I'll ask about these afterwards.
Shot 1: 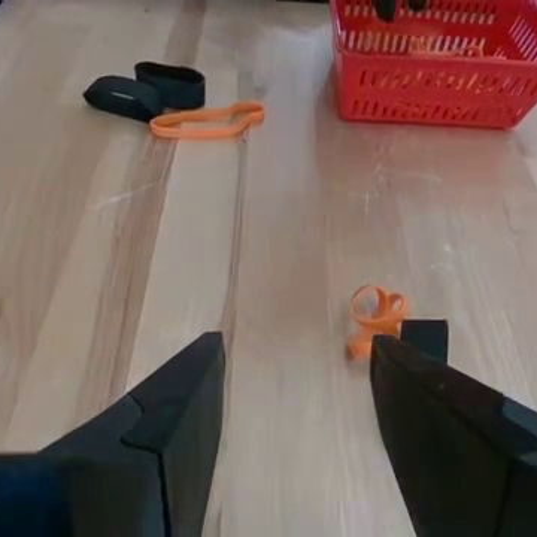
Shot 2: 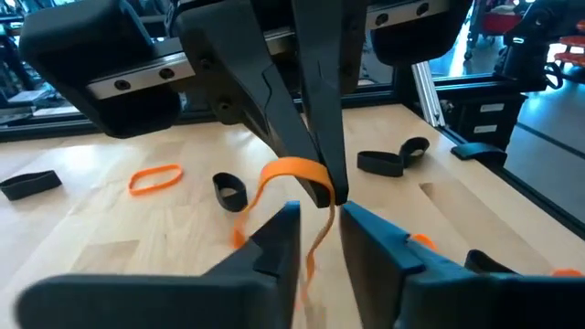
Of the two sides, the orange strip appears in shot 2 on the left.
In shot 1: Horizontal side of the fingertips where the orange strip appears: left
